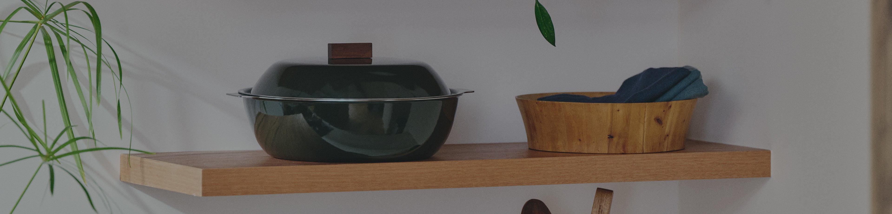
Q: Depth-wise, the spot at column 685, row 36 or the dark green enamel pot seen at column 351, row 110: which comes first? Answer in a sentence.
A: The nearer to the camera, of the spot at column 685, row 36 and the dark green enamel pot seen at column 351, row 110, is the dark green enamel pot seen at column 351, row 110.
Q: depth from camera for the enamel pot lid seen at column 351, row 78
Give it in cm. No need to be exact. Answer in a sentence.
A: Seen from the camera, the enamel pot lid seen at column 351, row 78 lies at a depth of 110 centimetres.
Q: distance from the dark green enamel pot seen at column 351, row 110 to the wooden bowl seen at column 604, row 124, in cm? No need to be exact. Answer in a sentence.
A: The estimated distance from the wooden bowl seen at column 604, row 124 to the dark green enamel pot seen at column 351, row 110 is 38 centimetres.
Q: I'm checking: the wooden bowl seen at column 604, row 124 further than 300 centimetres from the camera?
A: No
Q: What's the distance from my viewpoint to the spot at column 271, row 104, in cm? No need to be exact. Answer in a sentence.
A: The camera is separated from the spot at column 271, row 104 by 111 centimetres.
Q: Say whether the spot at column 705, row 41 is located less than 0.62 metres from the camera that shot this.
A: No
